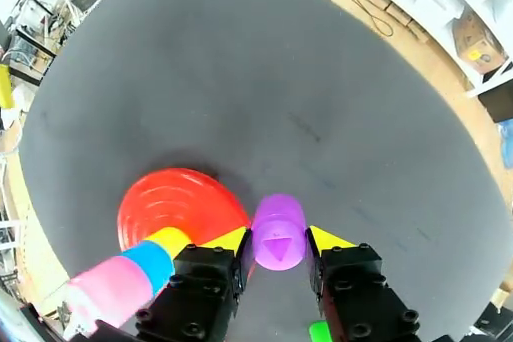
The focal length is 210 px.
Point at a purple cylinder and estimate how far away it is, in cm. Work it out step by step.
Pixel: (280, 222)
Edge pixels: (253, 233), (304, 231)
Apparent size = sqrt((304 - 253)^2 + (233 - 231)^2) = 51 px
Actual size ≈ 2.5 cm
Depth = focal length * actual size / apparent size = 210 * 2.5 / 51 = 10.3 cm
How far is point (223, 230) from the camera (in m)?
0.197
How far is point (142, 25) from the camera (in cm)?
23.4
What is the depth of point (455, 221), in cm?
23.9
